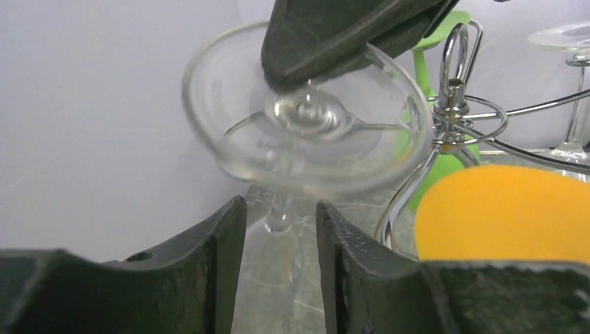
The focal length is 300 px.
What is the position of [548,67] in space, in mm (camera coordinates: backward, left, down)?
(-554, -475, -188)

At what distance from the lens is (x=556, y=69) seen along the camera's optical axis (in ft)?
1.813

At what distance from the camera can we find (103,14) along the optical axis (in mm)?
318

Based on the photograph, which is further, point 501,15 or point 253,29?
point 501,15

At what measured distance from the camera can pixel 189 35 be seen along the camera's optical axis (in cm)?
46.0

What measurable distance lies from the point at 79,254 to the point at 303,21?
328 millimetres

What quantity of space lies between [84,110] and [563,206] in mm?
368

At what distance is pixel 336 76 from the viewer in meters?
0.096

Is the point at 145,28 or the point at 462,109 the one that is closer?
the point at 462,109

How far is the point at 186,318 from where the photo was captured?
0.210ft

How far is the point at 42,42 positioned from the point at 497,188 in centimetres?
35.3

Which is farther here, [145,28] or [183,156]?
[183,156]

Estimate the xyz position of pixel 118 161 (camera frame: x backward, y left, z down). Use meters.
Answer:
(-0.341, 0.201, -0.009)

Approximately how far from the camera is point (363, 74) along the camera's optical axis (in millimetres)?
98

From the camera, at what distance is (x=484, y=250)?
7.8 cm

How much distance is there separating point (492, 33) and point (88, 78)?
63.4cm

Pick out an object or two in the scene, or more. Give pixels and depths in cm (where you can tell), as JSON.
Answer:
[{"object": "glass", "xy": [306, 139]}, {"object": "rack", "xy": [452, 104], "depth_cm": 15.7}]

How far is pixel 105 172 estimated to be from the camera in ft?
1.064
